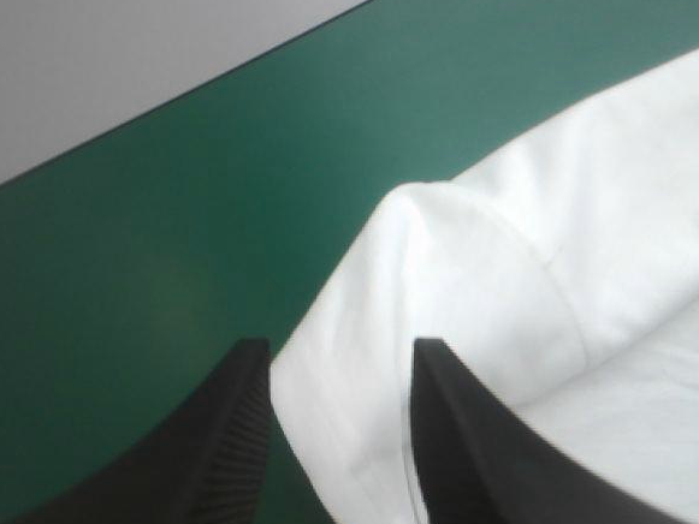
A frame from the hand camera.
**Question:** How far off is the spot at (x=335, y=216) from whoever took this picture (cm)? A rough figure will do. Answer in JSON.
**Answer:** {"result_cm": 29}

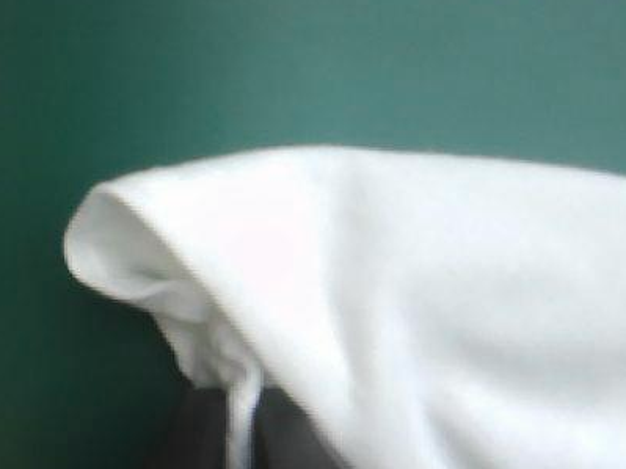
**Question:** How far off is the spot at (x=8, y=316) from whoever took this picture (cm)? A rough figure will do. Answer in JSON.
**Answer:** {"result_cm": 11}

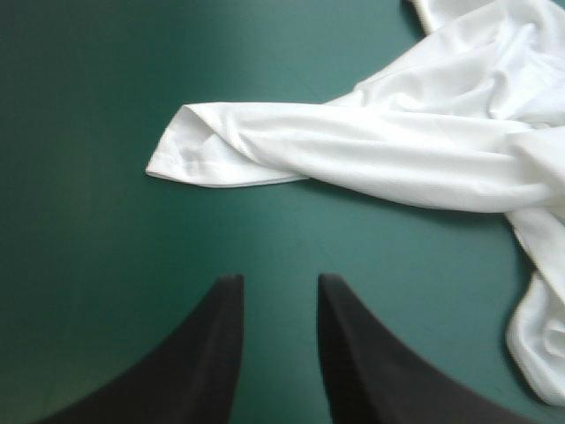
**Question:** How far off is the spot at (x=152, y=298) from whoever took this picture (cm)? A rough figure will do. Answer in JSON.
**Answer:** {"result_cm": 34}

